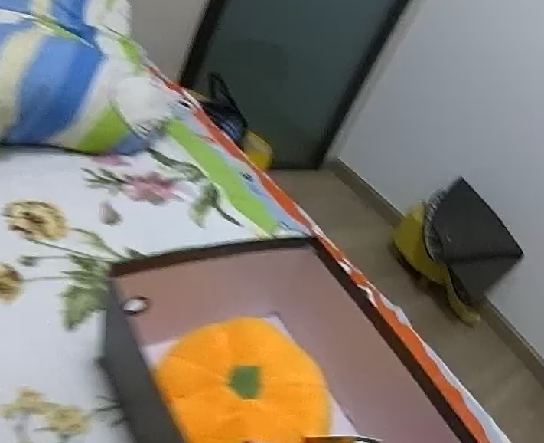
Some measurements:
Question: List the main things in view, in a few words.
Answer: Orange plush pumpkin, dark-edged box, floral bedding, striped pillow or bedding, dark door, yellow and black object on the floor

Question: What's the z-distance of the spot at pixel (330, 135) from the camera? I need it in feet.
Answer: 7.1

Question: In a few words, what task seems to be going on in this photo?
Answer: Putting a plush pumpkin into a box, or taking it out

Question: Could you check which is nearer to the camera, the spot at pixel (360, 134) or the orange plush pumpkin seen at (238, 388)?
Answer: orange plush pumpkin seen at (238, 388)

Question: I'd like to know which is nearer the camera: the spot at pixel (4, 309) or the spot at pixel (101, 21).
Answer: spot at pixel (4, 309)

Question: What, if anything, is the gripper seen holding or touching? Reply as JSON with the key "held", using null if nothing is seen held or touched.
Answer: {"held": null}

